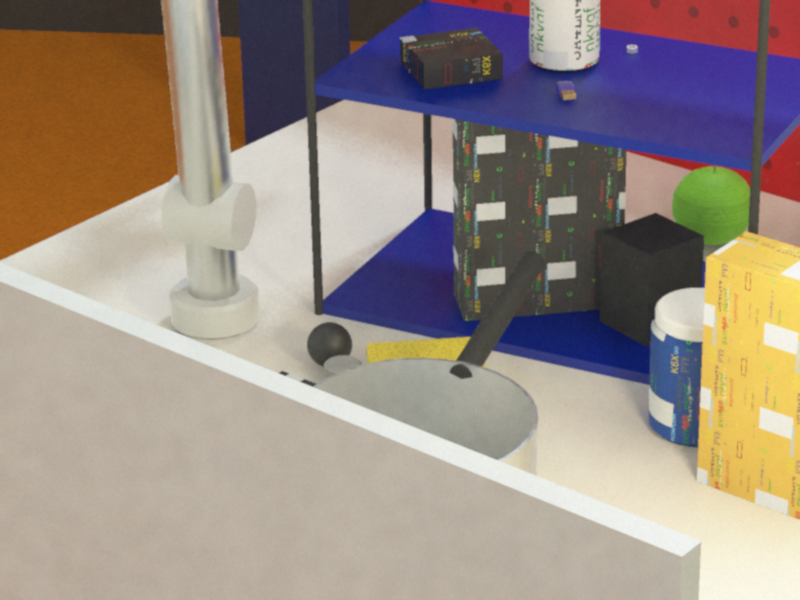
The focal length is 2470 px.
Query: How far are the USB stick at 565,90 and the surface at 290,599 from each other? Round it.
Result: It's about 0.8 m.
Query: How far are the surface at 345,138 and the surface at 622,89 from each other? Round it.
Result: It's about 0.6 m.
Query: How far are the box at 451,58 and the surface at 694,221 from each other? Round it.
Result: It's about 0.4 m.
